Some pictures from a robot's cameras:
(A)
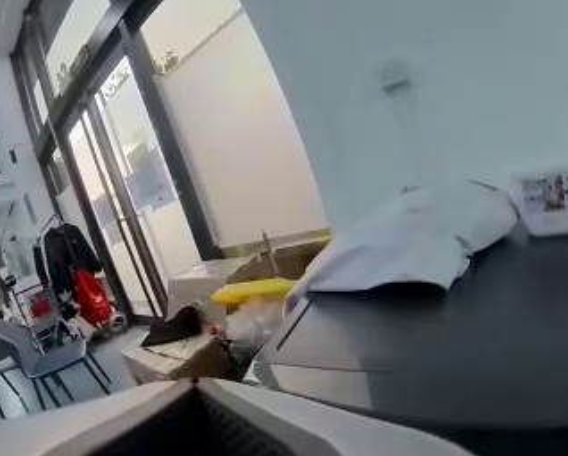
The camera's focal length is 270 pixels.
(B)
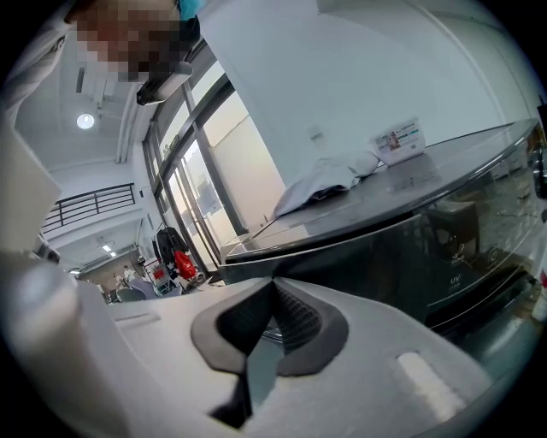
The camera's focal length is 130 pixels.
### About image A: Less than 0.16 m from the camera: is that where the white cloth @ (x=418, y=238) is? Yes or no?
No.

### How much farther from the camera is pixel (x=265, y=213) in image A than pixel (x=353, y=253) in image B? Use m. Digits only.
1.50

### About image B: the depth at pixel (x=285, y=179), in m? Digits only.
0.96

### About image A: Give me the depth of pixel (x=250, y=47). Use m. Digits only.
1.32

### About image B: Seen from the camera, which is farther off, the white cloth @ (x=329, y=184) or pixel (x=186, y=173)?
pixel (x=186, y=173)

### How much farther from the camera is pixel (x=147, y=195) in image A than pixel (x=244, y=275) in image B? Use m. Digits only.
1.81

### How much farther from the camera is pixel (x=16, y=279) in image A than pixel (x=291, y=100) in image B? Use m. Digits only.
1.74

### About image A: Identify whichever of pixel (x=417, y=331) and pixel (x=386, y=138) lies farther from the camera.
pixel (x=386, y=138)

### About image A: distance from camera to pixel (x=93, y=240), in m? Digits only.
2.41

